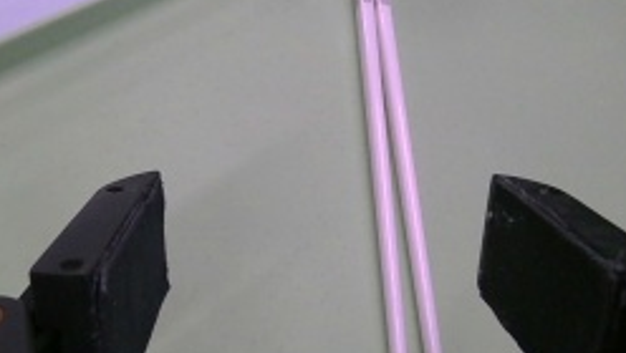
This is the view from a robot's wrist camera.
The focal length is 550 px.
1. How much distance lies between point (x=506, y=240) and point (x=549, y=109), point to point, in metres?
0.179 meters
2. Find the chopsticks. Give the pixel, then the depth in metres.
(x=387, y=215), 0.197 meters
